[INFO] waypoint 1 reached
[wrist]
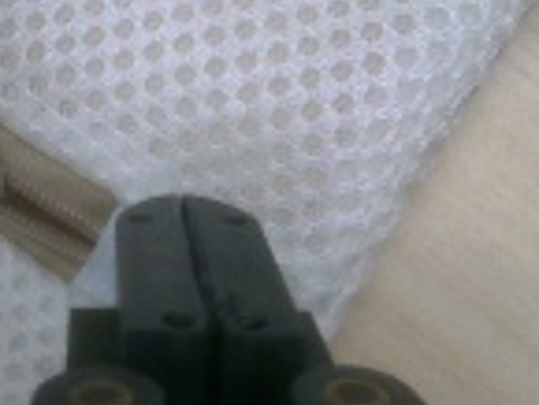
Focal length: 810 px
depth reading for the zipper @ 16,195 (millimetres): 106
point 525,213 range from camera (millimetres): 115
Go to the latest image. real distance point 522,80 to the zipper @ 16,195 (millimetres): 69
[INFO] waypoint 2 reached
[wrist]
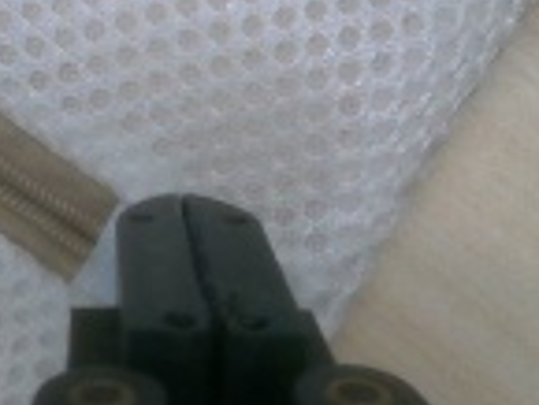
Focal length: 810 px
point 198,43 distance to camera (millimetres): 112
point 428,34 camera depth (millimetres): 113
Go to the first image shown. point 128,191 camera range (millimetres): 108
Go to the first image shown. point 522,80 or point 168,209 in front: point 168,209
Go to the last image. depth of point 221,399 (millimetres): 70
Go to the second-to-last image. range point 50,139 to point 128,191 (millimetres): 13
